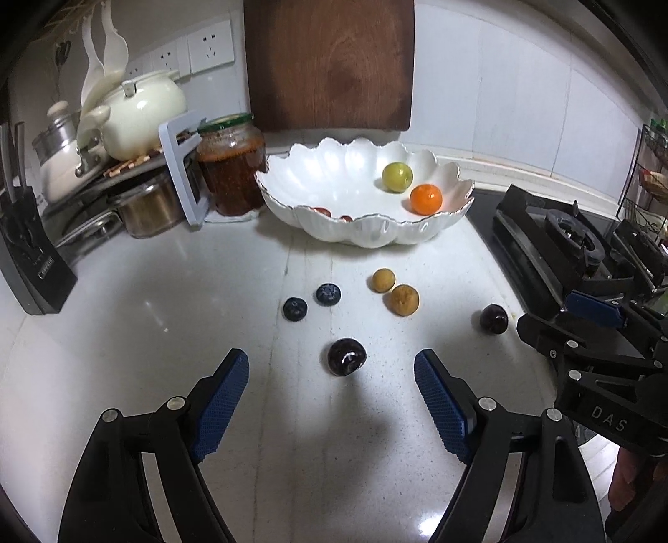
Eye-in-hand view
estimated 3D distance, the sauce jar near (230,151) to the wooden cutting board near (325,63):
0.212 metres.
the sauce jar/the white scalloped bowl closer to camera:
The sauce jar.
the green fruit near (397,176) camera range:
0.349 metres.
